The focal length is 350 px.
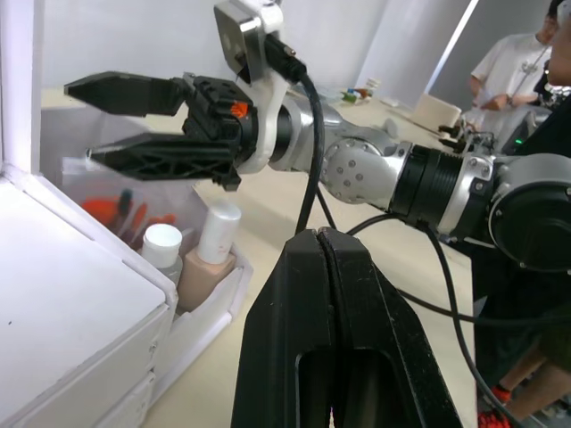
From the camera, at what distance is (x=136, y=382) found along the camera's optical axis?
0.183 m

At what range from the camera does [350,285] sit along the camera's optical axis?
0.220 feet

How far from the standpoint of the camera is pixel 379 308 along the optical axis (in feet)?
0.209

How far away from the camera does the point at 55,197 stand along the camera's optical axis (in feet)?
0.628

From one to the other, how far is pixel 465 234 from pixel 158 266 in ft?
0.716

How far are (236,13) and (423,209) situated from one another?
18.3 centimetres

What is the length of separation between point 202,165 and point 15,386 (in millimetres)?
135

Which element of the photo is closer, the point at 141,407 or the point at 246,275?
the point at 141,407

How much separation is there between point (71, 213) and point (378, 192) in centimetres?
20.4

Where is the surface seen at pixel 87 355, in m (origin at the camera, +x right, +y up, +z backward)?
(-0.076, -0.055, -0.133)

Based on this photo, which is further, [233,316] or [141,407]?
[233,316]

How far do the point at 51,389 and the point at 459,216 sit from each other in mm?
255

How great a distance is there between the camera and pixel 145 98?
24.9 centimetres

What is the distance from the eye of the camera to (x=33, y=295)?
0.476ft

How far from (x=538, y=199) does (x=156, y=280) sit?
23.3 centimetres

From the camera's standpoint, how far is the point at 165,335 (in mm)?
186

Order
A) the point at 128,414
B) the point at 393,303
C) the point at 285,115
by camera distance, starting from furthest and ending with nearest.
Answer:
the point at 285,115, the point at 128,414, the point at 393,303

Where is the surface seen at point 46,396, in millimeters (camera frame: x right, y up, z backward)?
(-84, -65, -122)

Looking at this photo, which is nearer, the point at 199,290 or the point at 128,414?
the point at 128,414

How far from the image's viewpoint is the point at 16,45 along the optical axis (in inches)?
6.61

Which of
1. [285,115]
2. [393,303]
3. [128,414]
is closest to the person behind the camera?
[393,303]

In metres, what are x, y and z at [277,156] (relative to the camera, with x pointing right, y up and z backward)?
(-0.006, 0.041, -0.267)

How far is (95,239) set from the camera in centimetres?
18.3
